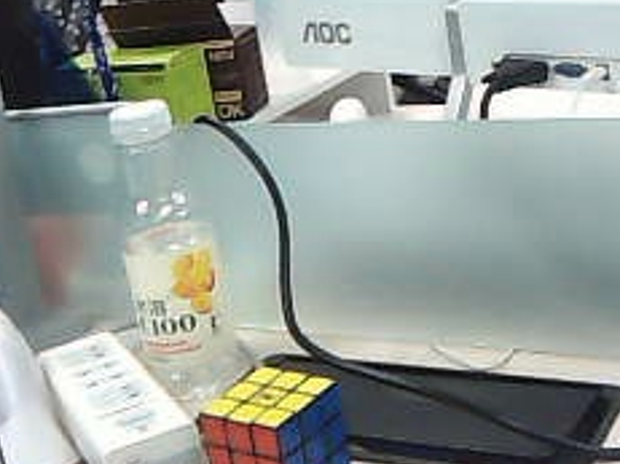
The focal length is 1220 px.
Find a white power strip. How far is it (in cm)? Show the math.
Position in the image: (114, 414)
Opposite edges: (77, 446), (167, 394)
Apparent size = √((167 - 77)² + (446 - 394)²) = 104 px
Real size ≈ 6.1 cm
Distance = focal length · real size / apparent size = 1220 · 6.1 / 104 = 71.6 cm
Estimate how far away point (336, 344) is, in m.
0.891
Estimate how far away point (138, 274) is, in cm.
83.0
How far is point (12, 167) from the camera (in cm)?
99.7
